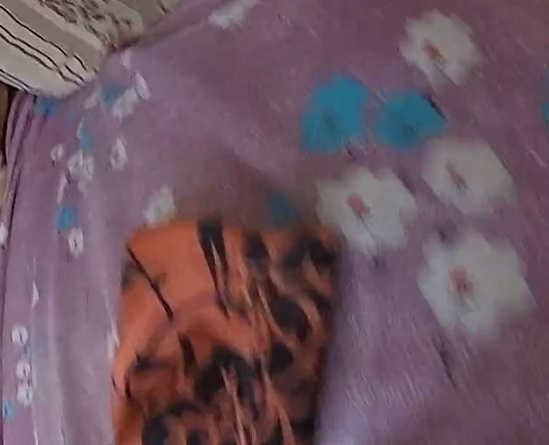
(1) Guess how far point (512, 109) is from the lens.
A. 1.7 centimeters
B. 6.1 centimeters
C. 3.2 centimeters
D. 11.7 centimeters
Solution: D
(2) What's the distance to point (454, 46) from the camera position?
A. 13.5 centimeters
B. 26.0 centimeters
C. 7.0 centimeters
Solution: A
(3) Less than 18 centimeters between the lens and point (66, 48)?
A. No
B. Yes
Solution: A
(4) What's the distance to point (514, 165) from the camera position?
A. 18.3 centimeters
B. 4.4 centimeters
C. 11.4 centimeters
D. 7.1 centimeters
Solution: C
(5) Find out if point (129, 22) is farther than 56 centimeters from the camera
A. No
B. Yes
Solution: A
